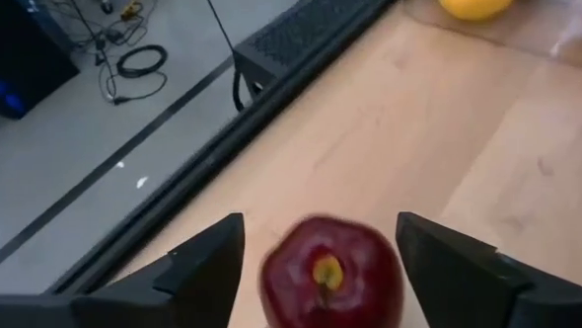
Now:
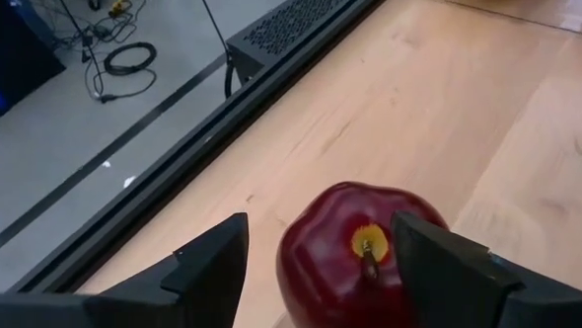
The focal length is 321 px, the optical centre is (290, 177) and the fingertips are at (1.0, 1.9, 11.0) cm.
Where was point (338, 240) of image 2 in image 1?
[305, 266]
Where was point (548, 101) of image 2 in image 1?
[517, 123]
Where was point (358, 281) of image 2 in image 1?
[317, 302]
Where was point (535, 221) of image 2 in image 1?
[496, 234]
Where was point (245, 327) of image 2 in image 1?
out of view
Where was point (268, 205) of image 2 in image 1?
[263, 220]
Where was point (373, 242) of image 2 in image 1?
[329, 272]
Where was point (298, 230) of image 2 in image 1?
[275, 256]
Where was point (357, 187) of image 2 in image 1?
[327, 217]
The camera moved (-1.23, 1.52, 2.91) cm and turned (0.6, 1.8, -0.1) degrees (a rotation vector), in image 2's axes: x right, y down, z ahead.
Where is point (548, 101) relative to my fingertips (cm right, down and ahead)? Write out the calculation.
Match in image 1: (517, 123)
Lens distortion: small
With the camera's turn undone = (517, 123) rotated by (-0.6, -1.8, 0.1) degrees = (502, 128)
Disparity in x = 502 − 548 = -46 px
Pixels from centre = 502 − 290 = 212 px
Depth = (focal length × move right − pixels from centre × move ahead) ÷ disparity = (321 × (-1.23) − 212 × 2.91) ÷ (-46) = (-394.83 − 616.92) ÷ (-46) = -1011.75 ÷ (-46) = 22.0 cm
Right of the camera ≈ 18.0 cm
Down from the camera ≈ -5.3 cm
From the fingertips = (right, down, depth) − fingertips = (18.0, -5.3, 22.0) − (1.0, 1.9, 11.0) = (17.0, -7.2, 11.0) cm
If I closed now, would that point be between the fingertips? no
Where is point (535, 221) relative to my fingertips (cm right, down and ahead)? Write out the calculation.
Match in image 1: (496, 234)
Lens distortion: small
With the camera's turn undone = (496, 234) rotated by (-0.6, -1.8, 0.1) degrees = (482, 237)
Disparity in x = 482 − 535 = -53 px
Pixels from centre = 482 − 290 = 192 px
Depth = (focal length × move right − pixels from centre × move ahead) ÷ disparity = (321 × (-1.23) − 192 × 2.91) ÷ (-53) = (-394.83 − 558.72) ÷ (-53) = -953.55 ÷ (-53) = 18.0 cm
Right of the camera ≈ 13.9 cm
Down from the camera ≈ 2.5 cm
From the fingertips = (right, down, depth) − fingertips = (13.9, 2.5, 18.0) − (1.0, 1.9, 11.0) = (12.9, 0.6, 7.0) cm
If I closed now, would that point be between the fingertips? no
